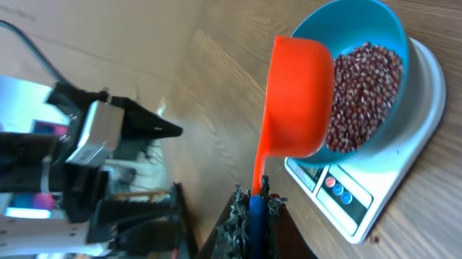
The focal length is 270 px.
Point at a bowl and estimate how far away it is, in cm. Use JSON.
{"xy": [355, 21], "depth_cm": 28.4}
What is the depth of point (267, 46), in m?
0.555
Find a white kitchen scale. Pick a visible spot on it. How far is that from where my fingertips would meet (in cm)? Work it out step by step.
Where the fingertips would meet: at (263, 207), depth ≈ 9.5 cm
White kitchen scale: at (350, 188), depth ≈ 30.0 cm
Ahead = object depth − fingertip depth = 30.0 − 9.5 = 20.5 cm
Right of the fingertips ≈ 9.7 cm
Down from the fingertips ≈ 5.4 cm
Total distance = √(ahead² + right² + down²) = √(20.5² + 9.7² + 5.4²) = 23.3 cm
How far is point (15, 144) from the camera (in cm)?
23.9
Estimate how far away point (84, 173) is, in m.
0.251
